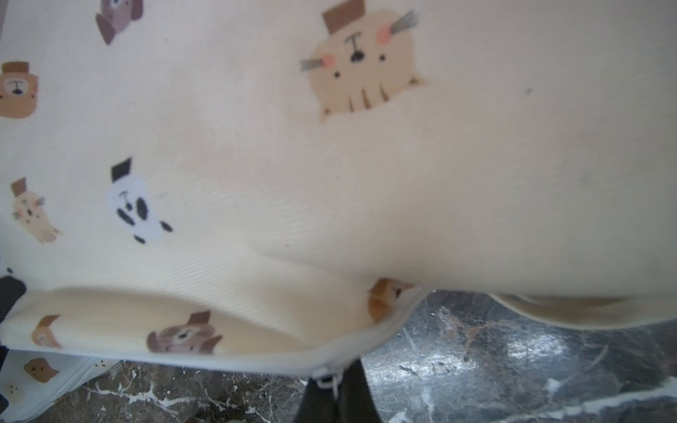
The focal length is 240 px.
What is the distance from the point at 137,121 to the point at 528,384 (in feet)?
0.863

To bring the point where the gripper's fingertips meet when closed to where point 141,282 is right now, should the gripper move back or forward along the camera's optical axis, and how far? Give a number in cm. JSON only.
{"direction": "forward", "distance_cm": 1.8}

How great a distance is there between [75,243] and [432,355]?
0.237 meters

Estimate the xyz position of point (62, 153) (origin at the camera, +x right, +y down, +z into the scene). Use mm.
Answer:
(-156, -30, 135)

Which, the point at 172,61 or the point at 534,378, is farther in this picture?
the point at 534,378

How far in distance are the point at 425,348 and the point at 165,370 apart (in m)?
0.308

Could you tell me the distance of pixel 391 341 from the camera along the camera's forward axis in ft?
0.610

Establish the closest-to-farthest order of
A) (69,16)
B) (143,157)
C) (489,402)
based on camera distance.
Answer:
(143,157)
(69,16)
(489,402)

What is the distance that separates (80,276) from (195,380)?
0.647 feet

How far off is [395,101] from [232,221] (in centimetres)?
7.0

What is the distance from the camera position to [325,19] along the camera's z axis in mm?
79

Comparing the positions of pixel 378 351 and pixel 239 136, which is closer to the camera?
pixel 239 136

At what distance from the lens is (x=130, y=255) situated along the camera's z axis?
115mm

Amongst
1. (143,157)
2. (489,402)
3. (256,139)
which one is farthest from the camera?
(489,402)

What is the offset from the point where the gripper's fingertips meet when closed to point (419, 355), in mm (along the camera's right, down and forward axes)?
(62, 50, 82)

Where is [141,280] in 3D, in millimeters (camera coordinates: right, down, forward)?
(-93, 31, 113)

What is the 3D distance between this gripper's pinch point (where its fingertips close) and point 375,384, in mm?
127

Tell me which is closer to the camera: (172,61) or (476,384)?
(172,61)

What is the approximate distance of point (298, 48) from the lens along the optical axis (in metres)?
0.083

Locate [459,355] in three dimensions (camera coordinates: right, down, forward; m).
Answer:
(0.088, 0.095, 0.168)

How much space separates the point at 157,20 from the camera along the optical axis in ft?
0.361

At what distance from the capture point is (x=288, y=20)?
83mm

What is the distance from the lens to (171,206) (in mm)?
98

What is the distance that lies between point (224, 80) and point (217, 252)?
63 millimetres

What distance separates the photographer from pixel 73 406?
0.373 metres

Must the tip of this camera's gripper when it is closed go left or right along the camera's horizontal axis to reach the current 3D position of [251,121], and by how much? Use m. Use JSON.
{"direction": "left", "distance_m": 0.032}

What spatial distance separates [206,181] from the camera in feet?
0.303
